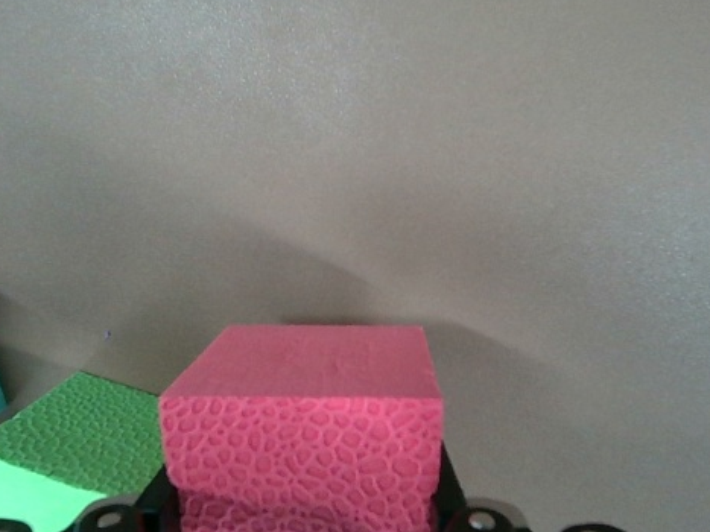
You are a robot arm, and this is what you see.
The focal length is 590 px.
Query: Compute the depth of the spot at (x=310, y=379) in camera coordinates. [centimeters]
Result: about 13.7 cm
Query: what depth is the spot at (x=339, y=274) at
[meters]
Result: about 0.207 m
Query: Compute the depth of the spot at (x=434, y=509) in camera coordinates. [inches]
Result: about 4.9 in
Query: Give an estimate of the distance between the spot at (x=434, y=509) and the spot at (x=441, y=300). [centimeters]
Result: about 9.1 cm
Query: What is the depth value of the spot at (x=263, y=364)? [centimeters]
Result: about 14.8 cm
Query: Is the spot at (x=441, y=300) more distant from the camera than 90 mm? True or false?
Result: true
